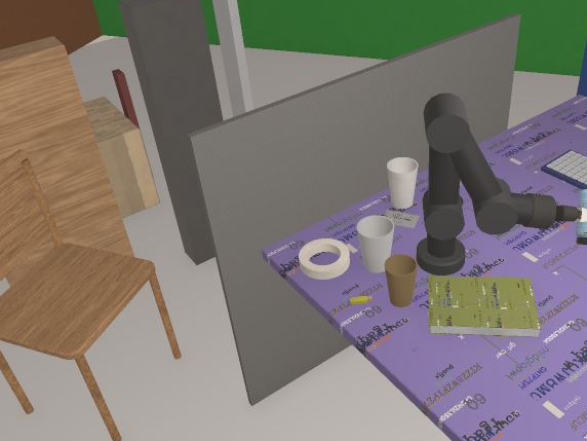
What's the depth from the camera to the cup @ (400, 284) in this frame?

approx. 123 centimeters

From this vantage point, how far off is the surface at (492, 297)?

approx. 124 centimeters

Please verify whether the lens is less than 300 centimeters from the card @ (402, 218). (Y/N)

Y

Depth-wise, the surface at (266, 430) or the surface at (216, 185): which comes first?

the surface at (216, 185)

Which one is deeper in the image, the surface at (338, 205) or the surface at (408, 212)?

the surface at (338, 205)

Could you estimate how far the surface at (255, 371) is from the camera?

approx. 211 centimeters

